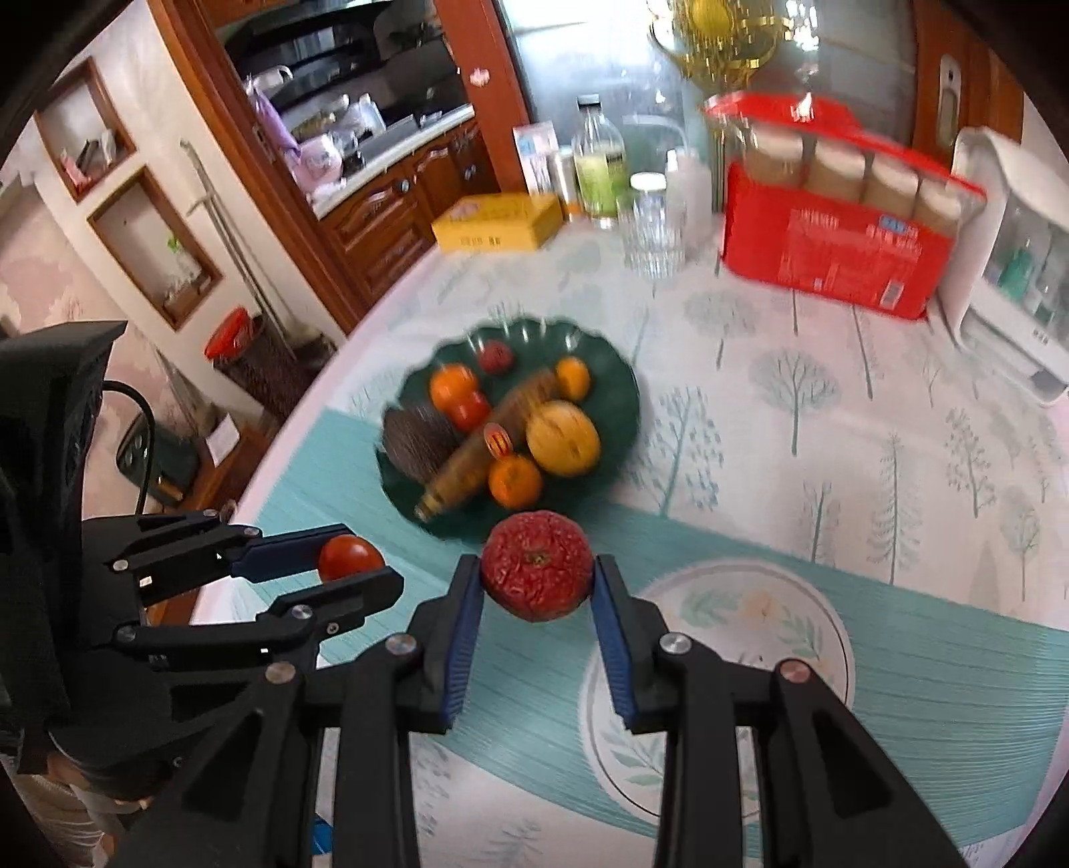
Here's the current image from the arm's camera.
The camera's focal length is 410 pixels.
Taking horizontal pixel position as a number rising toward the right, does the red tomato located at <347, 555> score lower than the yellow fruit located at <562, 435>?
yes
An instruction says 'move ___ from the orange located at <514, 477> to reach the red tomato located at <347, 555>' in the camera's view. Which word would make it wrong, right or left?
right
